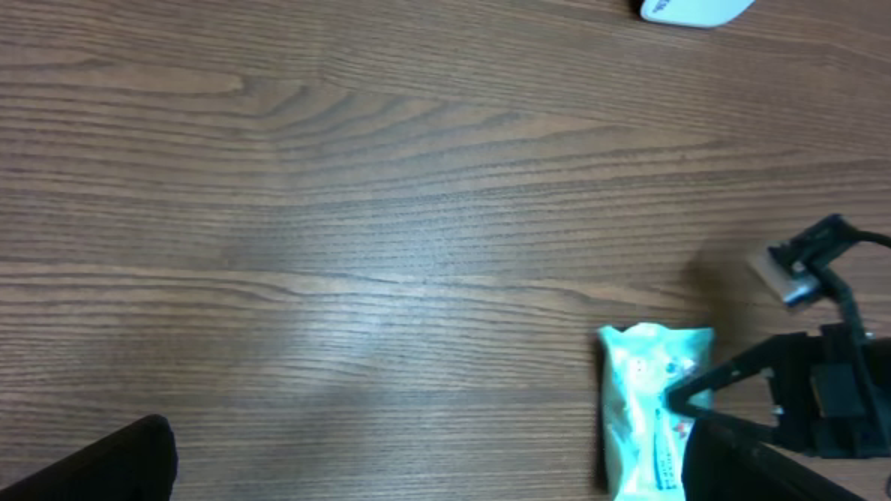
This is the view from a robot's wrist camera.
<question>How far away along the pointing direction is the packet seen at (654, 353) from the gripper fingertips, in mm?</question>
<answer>205</answer>
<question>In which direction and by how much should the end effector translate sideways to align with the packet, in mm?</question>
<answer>160 to the right</answer>
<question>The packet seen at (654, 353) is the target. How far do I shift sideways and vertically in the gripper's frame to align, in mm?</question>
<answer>160 to the right, then 125 down</answer>
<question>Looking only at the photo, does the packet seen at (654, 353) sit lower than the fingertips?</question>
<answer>no</answer>
